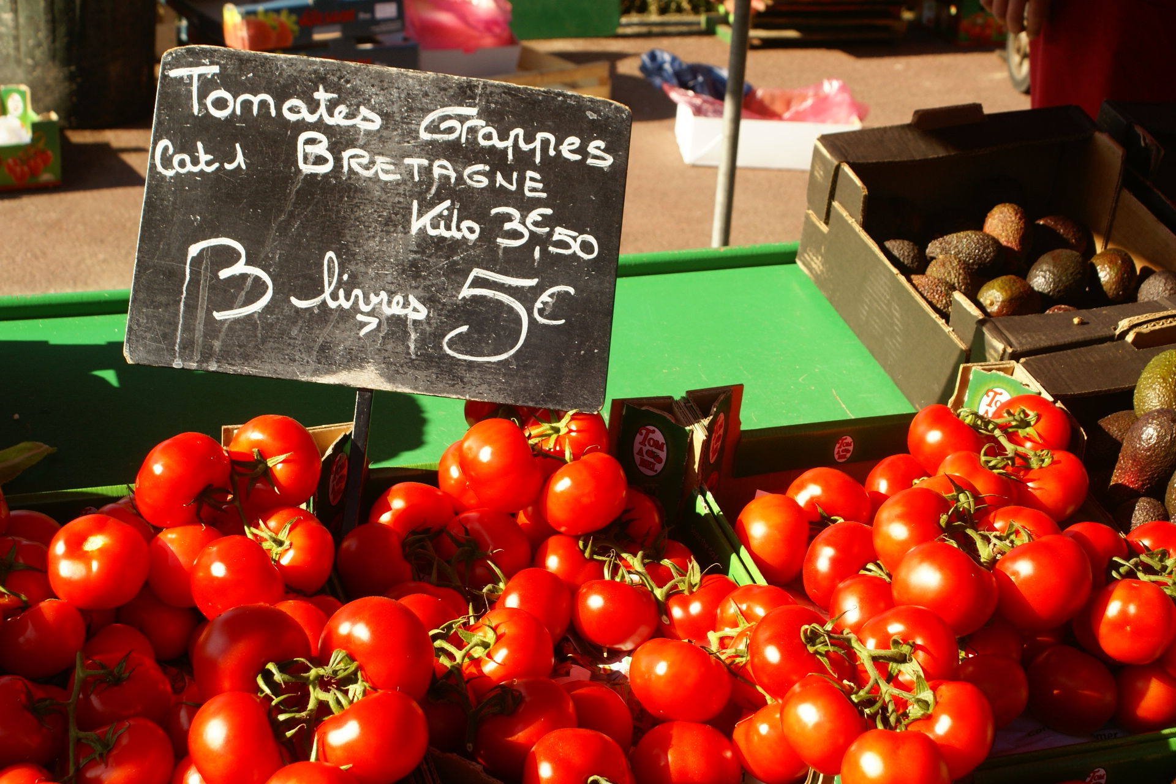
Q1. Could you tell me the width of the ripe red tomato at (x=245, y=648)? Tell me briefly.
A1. The estimated width of the ripe red tomato at (x=245, y=648) is 7 centimeters.

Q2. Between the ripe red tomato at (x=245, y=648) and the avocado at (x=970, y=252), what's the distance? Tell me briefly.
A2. distance from the ripe red tomato at (x=245, y=648) to the avocado at (x=970, y=252) is roughly 84 centimeters

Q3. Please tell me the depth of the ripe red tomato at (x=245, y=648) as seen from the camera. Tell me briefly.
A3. The distance from the camera to the ripe red tomato at (x=245, y=648) is 96 centimeters.

